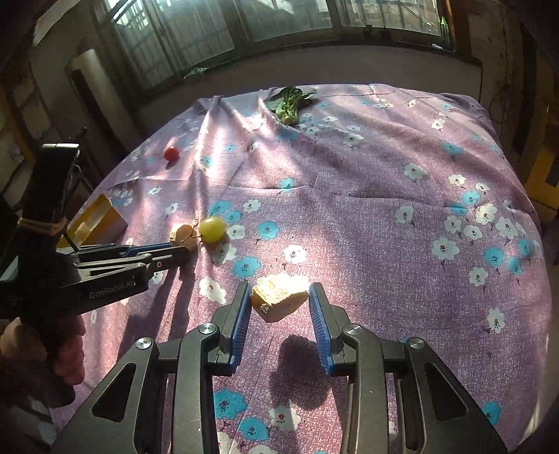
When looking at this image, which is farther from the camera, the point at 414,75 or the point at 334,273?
the point at 414,75

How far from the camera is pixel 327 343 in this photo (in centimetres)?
7.5

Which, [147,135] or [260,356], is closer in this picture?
[260,356]

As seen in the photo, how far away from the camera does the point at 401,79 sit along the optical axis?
73.4cm

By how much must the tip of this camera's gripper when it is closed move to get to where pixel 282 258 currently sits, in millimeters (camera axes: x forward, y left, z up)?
(46, -2, 16)

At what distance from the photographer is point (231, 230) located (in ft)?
0.69

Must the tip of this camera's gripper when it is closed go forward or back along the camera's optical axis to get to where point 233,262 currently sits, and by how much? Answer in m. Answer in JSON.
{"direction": "forward", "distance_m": 0.055}

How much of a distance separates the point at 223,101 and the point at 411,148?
0.51m

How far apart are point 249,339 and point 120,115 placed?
223.6 cm

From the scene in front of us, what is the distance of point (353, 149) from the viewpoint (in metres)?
0.24

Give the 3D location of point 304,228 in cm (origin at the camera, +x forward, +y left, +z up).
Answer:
(18.8, -2.3, 0.4)

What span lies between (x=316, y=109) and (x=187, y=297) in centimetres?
37.2

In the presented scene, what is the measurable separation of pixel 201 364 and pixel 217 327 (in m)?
0.02

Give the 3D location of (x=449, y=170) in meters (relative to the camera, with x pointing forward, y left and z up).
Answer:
(0.181, -0.197, 0.072)

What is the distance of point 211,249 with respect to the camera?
7.89 inches

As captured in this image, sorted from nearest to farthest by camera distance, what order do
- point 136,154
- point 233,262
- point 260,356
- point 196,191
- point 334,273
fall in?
1. point 260,356
2. point 334,273
3. point 233,262
4. point 196,191
5. point 136,154

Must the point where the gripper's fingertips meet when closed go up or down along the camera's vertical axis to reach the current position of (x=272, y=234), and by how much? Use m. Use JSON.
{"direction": "up", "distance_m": 0.035}

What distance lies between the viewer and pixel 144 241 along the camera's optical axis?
0.771 feet

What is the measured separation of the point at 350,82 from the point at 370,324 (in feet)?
3.87

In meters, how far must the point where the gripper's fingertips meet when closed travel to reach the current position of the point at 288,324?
0.03

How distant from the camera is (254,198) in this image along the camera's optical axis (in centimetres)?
23.1

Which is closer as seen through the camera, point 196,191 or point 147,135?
point 196,191

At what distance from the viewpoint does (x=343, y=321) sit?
3.42 inches

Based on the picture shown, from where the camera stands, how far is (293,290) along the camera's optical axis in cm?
11.3

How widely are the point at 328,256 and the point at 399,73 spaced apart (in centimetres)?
113.3

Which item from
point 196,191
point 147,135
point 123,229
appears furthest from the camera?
point 147,135

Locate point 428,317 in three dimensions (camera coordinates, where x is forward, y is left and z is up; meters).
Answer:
(0.112, -0.103, -0.057)
